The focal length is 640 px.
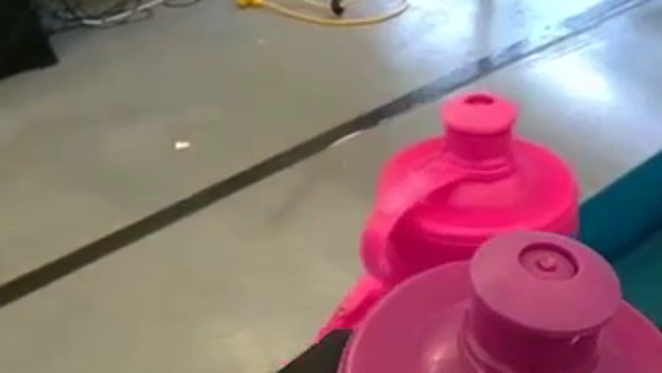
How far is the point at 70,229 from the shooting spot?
5.987ft

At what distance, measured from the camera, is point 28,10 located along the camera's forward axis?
250.5 centimetres

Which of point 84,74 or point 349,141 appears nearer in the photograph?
point 349,141

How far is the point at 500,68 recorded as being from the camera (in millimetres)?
2311

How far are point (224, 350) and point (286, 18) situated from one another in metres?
1.68

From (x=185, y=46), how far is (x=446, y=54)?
1.01 metres

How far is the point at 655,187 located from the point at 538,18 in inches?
95.78

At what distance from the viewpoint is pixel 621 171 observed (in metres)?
1.80

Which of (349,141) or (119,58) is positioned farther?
(119,58)

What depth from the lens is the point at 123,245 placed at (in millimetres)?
1754

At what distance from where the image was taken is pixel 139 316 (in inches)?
61.06

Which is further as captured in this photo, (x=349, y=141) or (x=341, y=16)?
(x=341, y=16)

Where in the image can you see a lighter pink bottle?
[472, 203]

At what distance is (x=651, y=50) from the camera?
7.619 ft

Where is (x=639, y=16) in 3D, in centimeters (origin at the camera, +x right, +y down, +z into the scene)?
(125.9, -69.6, 253.6)

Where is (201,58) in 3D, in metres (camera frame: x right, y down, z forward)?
(-0.469, -0.470, 2.534)

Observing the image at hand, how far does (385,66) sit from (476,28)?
45.4 centimetres

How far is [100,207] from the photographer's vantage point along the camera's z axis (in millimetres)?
1894
